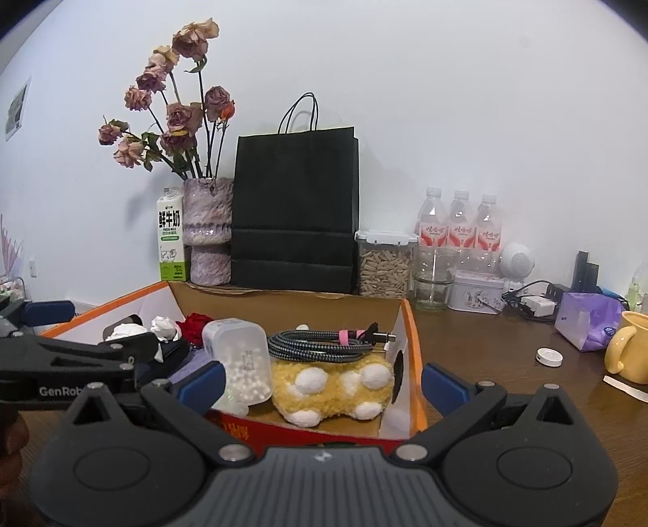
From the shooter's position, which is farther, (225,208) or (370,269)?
(225,208)

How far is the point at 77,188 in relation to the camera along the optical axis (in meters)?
0.819

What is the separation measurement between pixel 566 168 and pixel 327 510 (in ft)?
2.689

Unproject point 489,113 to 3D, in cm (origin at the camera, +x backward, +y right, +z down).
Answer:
(-52.3, 37.4, -40.9)

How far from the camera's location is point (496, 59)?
470 mm

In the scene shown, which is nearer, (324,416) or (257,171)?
(324,416)

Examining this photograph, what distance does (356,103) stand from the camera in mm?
586

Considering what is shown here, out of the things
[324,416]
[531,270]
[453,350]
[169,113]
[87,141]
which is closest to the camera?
[324,416]

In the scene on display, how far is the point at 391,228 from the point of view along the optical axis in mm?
650

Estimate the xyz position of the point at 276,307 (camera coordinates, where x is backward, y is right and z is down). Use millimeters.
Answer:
(-376, -61, 19)

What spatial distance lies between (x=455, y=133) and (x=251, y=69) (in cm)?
52.9

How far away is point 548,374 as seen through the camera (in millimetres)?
291

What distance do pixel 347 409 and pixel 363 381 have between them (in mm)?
26

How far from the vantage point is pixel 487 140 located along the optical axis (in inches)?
21.44

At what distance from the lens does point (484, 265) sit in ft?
1.858

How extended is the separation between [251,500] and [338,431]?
7.72 inches

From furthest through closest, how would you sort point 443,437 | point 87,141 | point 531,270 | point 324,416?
point 87,141
point 531,270
point 324,416
point 443,437

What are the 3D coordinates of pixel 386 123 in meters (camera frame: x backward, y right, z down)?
(-0.587, 0.136, -0.376)

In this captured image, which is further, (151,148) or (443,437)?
(151,148)

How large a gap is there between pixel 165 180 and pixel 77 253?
0.575 m

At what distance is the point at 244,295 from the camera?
0.383 metres

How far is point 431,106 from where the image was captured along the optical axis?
55.2 cm

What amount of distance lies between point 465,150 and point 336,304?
0.490 metres
